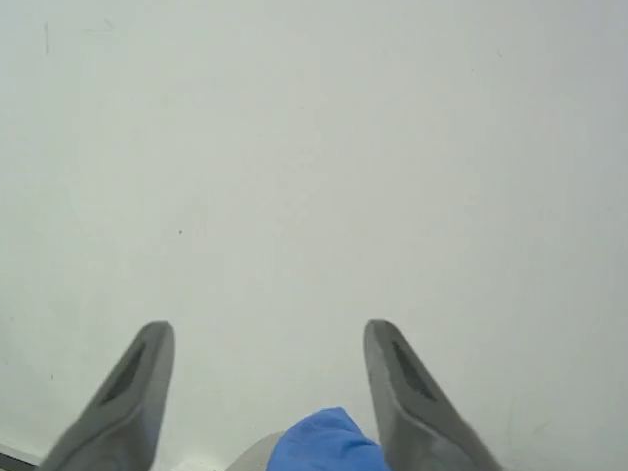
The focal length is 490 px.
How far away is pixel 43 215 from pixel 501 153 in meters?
0.77

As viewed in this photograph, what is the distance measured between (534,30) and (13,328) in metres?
1.02

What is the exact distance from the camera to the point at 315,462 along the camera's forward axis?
40.1 centimetres

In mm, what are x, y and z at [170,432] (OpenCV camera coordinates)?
(-259, 357, 863)

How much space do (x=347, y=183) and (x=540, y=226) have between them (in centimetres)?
24.8

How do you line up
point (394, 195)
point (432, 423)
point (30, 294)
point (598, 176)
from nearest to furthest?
point (432, 423) < point (598, 176) < point (394, 195) < point (30, 294)

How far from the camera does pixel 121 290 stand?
84.6 cm

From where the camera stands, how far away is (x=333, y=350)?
0.73 meters

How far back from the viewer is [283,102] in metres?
0.70

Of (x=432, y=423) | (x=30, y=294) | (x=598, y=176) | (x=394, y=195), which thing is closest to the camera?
(x=432, y=423)

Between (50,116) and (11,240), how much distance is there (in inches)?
10.26

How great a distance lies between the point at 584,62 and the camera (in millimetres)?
581

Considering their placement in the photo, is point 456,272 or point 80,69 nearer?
point 456,272

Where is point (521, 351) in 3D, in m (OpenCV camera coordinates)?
(0.266, 0.151, 0.648)

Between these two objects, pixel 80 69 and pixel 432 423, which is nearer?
pixel 432 423

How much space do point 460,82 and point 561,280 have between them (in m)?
0.27

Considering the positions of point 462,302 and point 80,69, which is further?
point 80,69

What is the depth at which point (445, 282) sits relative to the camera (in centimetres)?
66.7

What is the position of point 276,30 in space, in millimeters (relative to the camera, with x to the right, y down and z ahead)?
(-52, -278, 690)

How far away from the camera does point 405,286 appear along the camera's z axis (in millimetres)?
686

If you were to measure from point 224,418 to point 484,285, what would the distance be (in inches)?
18.76

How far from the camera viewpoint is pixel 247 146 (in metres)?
0.73

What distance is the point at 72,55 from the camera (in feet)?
2.64
